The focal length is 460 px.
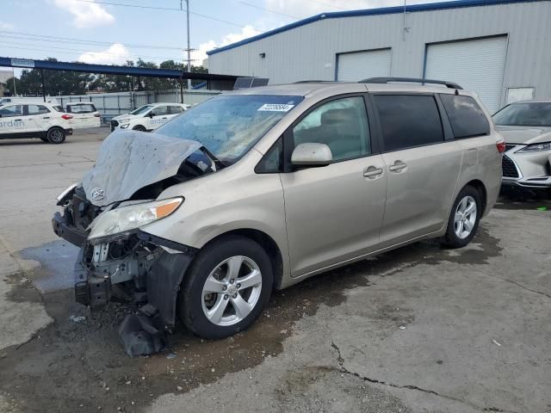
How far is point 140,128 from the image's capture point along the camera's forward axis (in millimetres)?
21891

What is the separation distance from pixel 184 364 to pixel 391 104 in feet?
9.59

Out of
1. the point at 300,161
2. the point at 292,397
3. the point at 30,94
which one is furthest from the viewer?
the point at 30,94

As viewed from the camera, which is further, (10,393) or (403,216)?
(403,216)

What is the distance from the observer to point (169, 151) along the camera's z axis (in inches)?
128

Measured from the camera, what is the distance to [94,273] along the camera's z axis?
2961 mm

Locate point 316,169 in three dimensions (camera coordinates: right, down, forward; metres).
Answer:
(0.32, -0.29, 3.65)

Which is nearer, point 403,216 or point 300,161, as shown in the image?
point 300,161

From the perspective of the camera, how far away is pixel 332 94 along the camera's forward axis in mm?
3885

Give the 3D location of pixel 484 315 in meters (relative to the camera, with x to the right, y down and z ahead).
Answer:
(1.69, 0.88, 3.76)

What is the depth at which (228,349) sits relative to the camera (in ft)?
10.5

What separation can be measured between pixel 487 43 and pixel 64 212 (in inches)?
706

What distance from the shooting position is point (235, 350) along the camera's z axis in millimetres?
3195

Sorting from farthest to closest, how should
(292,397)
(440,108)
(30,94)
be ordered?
(30,94)
(440,108)
(292,397)

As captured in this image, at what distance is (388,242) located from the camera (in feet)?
14.3

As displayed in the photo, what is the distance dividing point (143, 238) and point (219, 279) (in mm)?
624

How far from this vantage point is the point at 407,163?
4.31 meters

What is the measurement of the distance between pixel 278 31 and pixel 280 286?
27139 mm

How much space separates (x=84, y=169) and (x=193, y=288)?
958cm

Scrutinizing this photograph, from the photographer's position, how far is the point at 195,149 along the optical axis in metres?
3.25

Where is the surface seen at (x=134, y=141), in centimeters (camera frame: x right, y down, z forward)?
(-111, -51, 366)

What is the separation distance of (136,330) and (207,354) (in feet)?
1.76

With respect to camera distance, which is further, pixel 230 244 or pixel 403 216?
pixel 403 216
